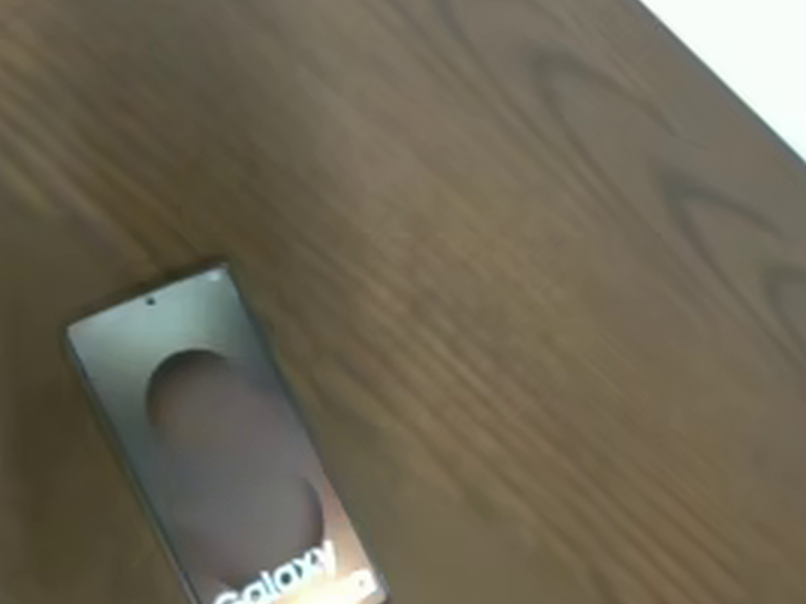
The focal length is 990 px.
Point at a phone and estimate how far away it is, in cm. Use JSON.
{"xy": [282, 575], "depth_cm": 40.1}
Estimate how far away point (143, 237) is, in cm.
41.5
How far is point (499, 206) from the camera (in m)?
0.515
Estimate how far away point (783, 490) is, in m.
0.573
